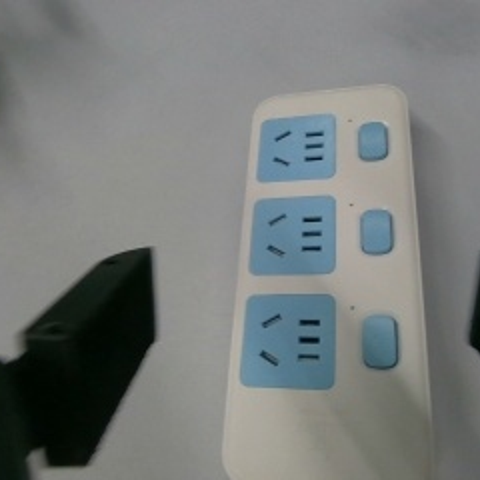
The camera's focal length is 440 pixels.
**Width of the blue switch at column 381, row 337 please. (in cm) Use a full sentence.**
Side to side, the width of the blue switch at column 381, row 337 is about 1.2 centimetres.

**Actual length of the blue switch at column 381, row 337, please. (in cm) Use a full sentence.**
Based on the photo, the length of the blue switch at column 381, row 337 is estimated at 1.8 centimetres.

